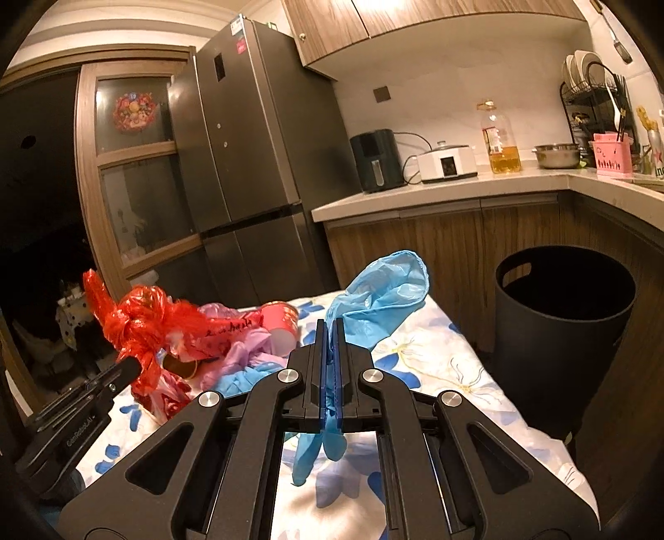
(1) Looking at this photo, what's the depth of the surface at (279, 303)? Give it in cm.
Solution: 42
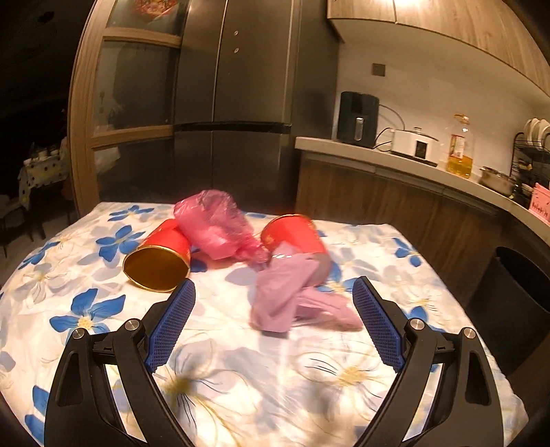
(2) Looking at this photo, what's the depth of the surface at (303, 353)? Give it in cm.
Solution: 16
